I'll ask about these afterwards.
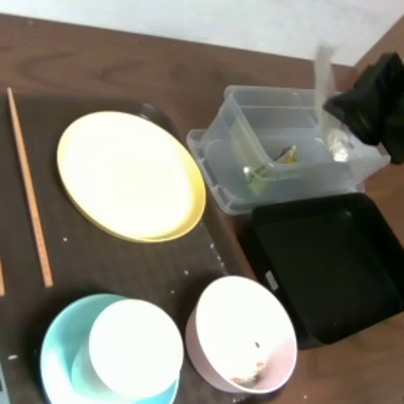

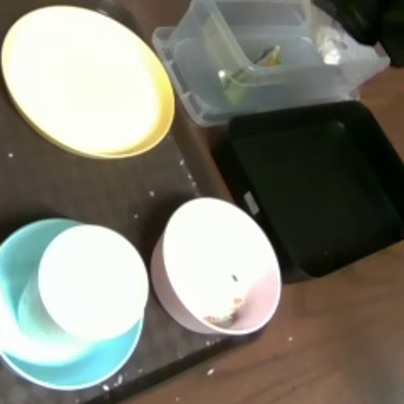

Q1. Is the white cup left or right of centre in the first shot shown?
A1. left

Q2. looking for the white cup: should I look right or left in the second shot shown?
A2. left

